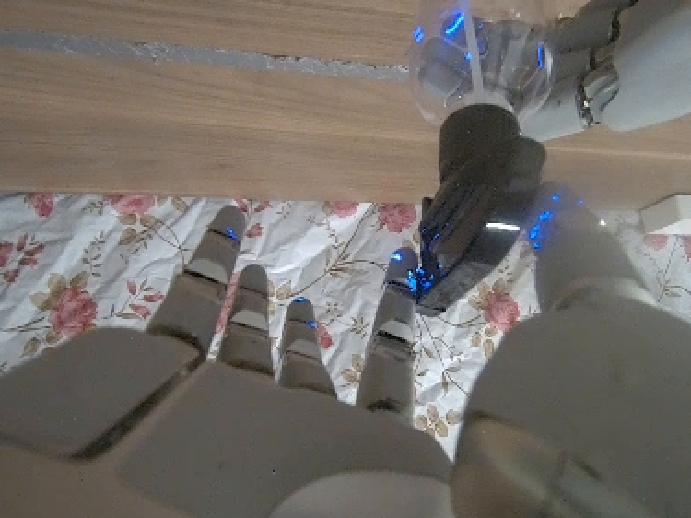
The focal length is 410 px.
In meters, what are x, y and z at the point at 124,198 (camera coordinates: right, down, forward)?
(-0.292, -0.072, 0.578)

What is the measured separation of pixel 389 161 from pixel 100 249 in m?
0.39

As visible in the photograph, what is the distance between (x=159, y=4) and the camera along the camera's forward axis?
1.031 feet

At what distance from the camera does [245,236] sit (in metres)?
0.59

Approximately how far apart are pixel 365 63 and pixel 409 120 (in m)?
0.10

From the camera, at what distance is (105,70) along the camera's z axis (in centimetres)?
37.0

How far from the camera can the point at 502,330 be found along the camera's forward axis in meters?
0.59

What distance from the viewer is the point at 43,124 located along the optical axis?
43.0 cm

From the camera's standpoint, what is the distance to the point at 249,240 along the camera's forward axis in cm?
59.2

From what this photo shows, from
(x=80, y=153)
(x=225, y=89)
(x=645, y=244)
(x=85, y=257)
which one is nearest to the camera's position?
(x=225, y=89)

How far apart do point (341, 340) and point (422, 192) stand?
23.4 cm

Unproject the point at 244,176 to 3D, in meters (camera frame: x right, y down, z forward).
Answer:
(-0.126, -0.095, 0.542)

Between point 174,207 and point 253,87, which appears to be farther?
point 174,207

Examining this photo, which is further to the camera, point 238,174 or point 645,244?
point 645,244

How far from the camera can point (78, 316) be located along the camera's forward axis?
0.53m

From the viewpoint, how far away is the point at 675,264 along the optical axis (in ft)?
2.32

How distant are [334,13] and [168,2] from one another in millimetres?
117

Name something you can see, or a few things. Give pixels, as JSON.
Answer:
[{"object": "black cap", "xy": [474, 190]}]
